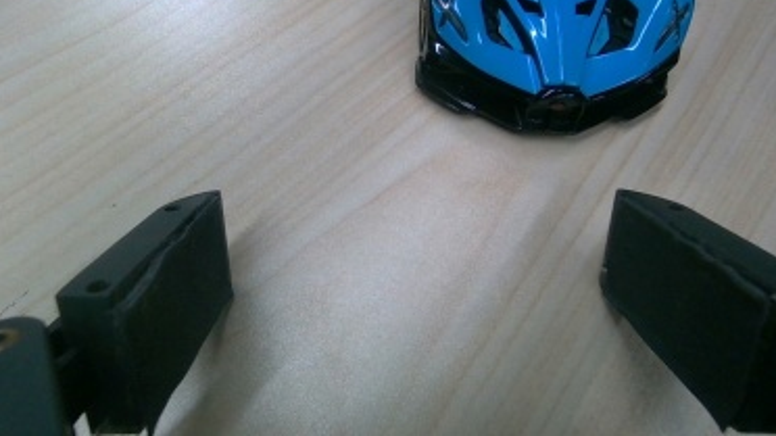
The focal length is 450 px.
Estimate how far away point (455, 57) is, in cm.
11.2
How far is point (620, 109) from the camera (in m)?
0.115
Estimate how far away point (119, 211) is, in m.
0.110
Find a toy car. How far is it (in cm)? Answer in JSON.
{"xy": [558, 13], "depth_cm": 11.2}
